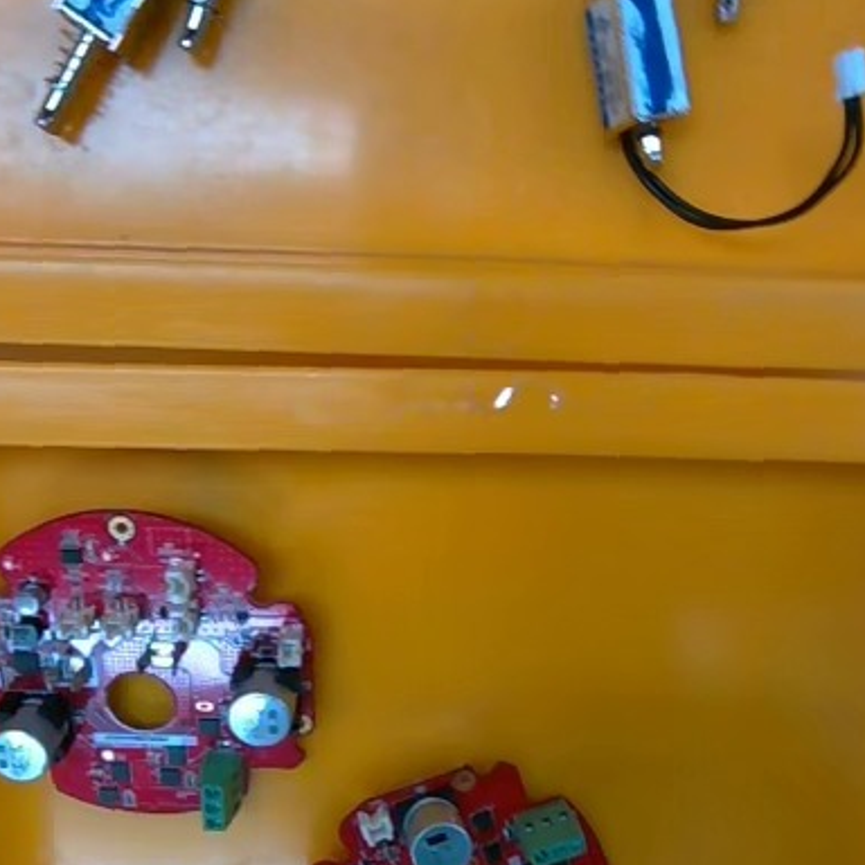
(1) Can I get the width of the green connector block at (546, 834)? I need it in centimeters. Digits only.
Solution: 1.7
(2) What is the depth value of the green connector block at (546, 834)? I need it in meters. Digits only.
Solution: 0.238
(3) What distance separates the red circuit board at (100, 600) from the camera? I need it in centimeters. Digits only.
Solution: 22.1
